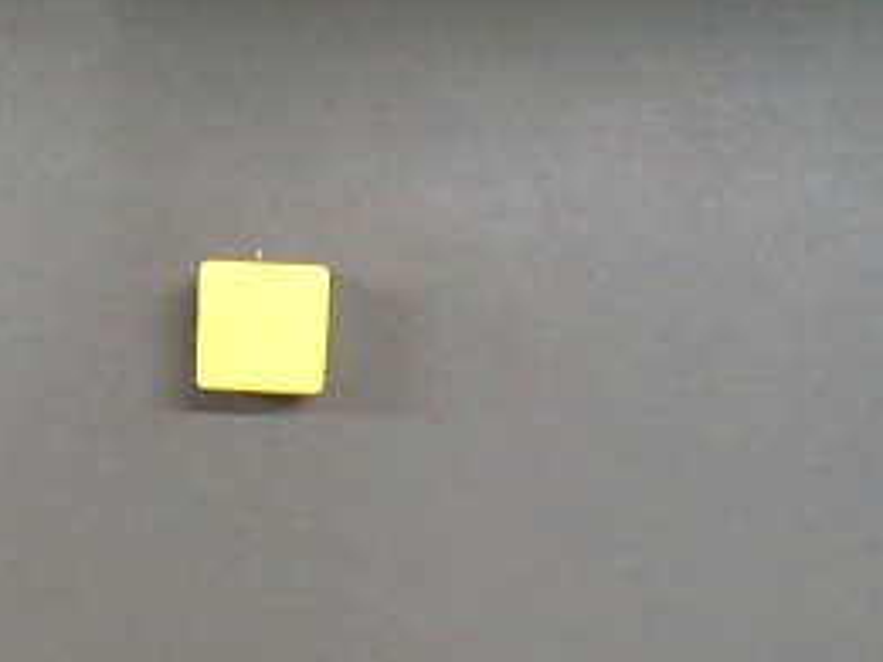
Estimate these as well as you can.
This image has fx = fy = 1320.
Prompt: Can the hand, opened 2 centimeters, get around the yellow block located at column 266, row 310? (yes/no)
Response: No.

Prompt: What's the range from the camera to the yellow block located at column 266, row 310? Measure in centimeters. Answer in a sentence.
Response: The yellow block located at column 266, row 310 sits 50.8 centimeters from the camera.

